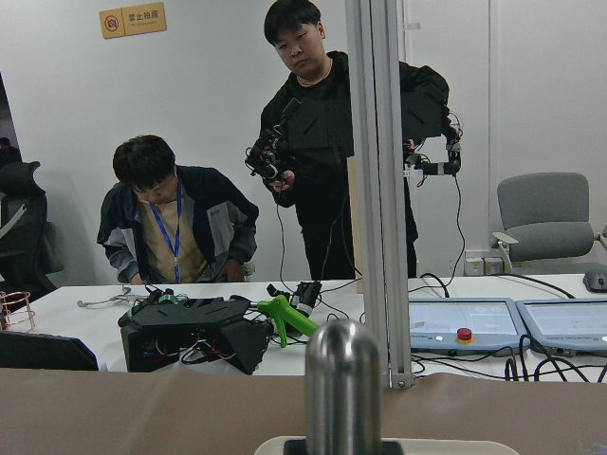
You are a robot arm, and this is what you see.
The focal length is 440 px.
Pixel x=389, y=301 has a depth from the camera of 61 cm.
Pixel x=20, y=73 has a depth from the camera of 271 cm.
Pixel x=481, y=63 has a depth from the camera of 233 cm.
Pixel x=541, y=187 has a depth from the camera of 221 cm.
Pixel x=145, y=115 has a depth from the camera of 266 cm.
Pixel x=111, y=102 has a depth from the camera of 267 cm.
